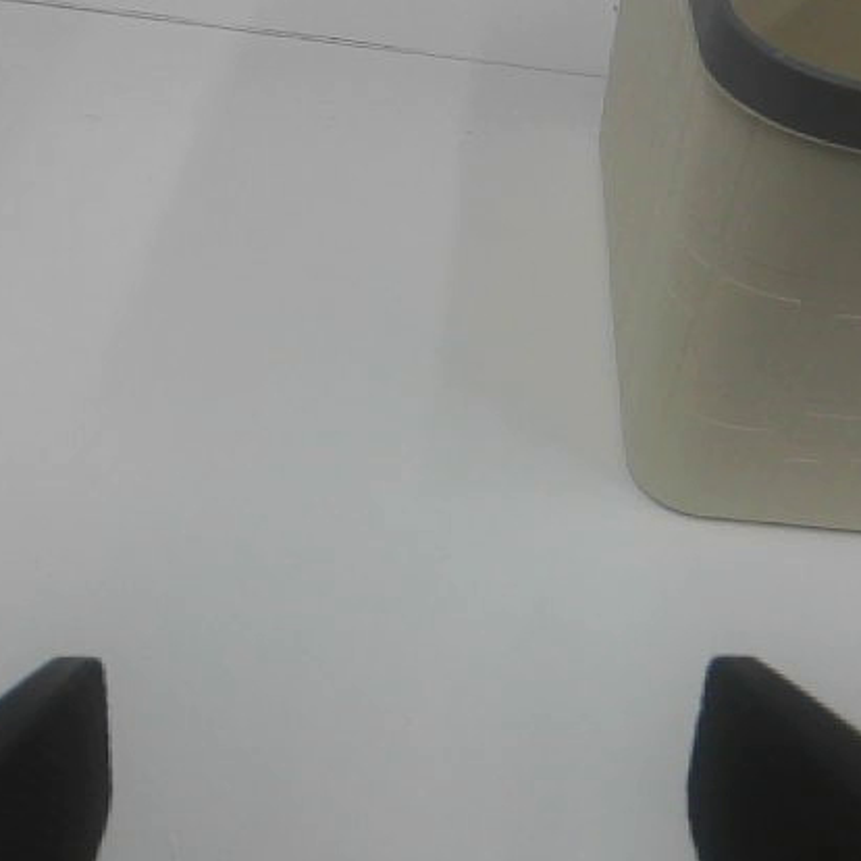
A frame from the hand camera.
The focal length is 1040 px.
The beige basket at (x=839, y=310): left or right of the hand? Right, as far as I can tell.
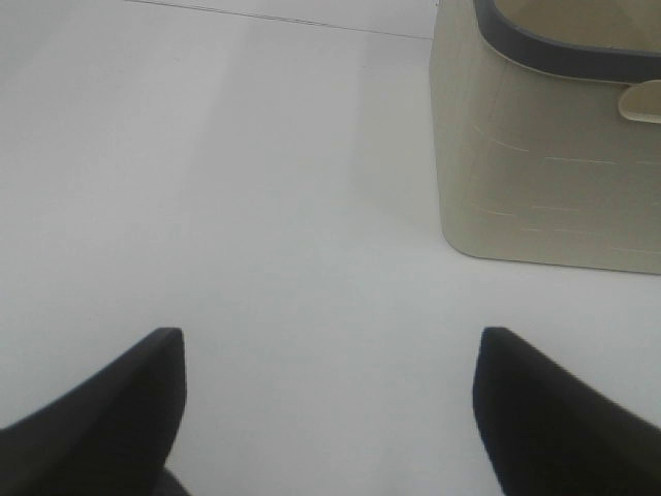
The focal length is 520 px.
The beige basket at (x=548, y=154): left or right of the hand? Right, as far as I can tell.
